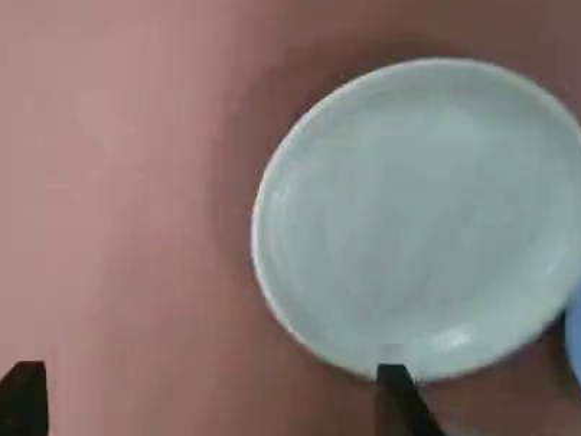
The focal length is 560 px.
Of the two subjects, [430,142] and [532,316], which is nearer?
[430,142]

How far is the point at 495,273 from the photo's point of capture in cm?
36.7

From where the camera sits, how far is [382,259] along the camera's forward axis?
0.361 m

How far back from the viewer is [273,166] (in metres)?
0.323

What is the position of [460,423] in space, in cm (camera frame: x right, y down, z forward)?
(12.1, 14.7, 41.9)

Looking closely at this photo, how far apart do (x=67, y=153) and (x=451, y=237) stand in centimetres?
24.4

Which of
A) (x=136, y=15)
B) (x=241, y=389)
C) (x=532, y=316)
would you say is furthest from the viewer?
(x=241, y=389)

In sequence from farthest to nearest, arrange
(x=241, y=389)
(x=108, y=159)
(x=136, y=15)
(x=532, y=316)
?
(x=241, y=389)
(x=532, y=316)
(x=108, y=159)
(x=136, y=15)

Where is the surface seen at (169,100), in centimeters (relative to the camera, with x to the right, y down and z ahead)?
(-7.2, -7.0, 32.7)

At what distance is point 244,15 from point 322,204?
12.0 centimetres

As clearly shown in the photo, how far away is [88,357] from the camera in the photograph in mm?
384

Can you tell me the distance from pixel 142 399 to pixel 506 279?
0.856 ft

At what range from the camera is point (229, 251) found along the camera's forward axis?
364 mm

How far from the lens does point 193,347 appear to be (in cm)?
38.7

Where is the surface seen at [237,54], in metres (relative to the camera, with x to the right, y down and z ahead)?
(-0.031, -0.095, 0.320)

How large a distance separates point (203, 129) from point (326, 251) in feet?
0.352

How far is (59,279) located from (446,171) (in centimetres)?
25.6

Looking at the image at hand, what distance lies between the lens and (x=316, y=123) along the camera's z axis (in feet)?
1.046

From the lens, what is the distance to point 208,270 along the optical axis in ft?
1.205

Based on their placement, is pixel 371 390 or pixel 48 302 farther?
pixel 371 390

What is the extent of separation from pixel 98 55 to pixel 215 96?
0.072 metres

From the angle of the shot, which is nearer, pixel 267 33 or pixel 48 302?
pixel 267 33

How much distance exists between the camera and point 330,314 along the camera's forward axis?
1.201 ft
